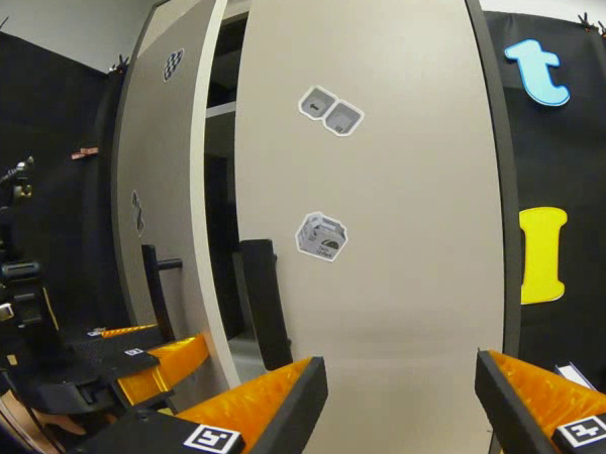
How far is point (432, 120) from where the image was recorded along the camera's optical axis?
0.250 m

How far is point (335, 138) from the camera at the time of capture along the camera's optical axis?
27.1 centimetres

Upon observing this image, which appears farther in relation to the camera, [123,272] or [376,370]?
[123,272]

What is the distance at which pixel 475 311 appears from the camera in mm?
245

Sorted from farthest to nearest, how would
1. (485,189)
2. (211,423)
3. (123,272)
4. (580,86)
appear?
(580,86)
(123,272)
(485,189)
(211,423)

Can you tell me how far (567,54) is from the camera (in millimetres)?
654

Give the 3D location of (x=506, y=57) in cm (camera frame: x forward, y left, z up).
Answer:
(72.7, -59.3, 61.2)

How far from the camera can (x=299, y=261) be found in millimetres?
282

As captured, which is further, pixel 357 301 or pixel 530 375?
pixel 357 301

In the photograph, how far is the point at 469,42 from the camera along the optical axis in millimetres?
237

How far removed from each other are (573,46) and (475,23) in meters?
0.940

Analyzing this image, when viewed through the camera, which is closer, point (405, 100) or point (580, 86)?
point (405, 100)

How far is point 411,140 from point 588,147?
0.869 metres

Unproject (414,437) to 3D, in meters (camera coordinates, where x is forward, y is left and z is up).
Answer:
(0.267, -0.099, -0.262)

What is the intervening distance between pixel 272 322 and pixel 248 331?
0.496 metres

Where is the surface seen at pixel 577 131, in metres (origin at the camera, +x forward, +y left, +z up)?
(0.670, -0.799, 0.331)

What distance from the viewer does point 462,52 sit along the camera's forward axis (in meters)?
0.239

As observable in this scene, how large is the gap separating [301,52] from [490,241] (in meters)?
0.270

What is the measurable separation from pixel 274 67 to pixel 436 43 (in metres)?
0.161

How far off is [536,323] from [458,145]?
86.8 centimetres

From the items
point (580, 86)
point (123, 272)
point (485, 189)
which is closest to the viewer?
point (485, 189)

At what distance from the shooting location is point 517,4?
28.22 inches

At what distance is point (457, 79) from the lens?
0.242 metres
